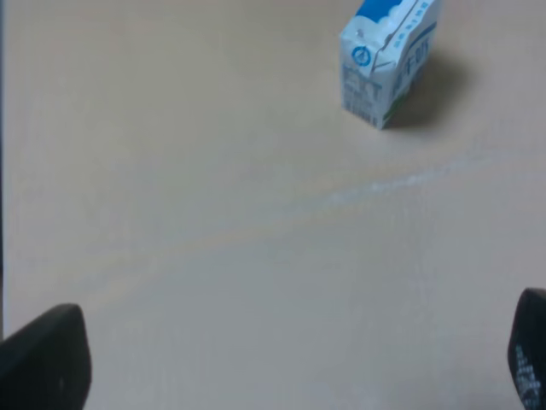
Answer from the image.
The milk carton at (388, 60) sideways from the fingers: how far? Reply in plain English. Not visible? Then just say "N/A".
Answer: Close to 6.8cm to the right.
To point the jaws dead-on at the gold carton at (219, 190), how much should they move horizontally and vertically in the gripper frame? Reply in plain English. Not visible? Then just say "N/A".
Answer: N/A
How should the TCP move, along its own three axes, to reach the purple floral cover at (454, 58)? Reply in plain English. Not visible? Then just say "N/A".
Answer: N/A
